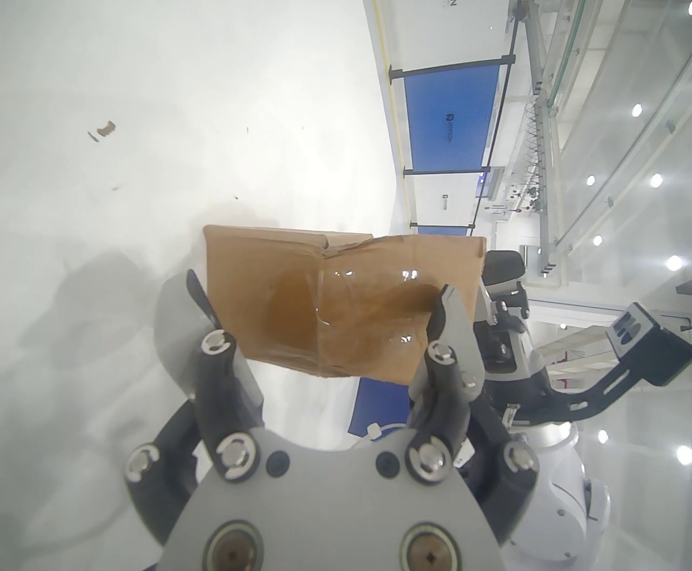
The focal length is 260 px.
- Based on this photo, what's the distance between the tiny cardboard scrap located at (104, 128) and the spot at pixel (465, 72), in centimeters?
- Around 352.3 cm.
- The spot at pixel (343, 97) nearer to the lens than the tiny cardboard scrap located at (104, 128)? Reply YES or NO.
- NO.
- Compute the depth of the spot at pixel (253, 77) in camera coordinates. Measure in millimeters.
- I'd estimate 172 mm.
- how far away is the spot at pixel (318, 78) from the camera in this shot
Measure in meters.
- The spot at pixel (318, 78) sits about 0.251 m away.
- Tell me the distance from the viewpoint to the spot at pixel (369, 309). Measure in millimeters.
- The spot at pixel (369, 309) sits about 119 mm away.
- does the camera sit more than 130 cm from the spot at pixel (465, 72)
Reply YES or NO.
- YES.
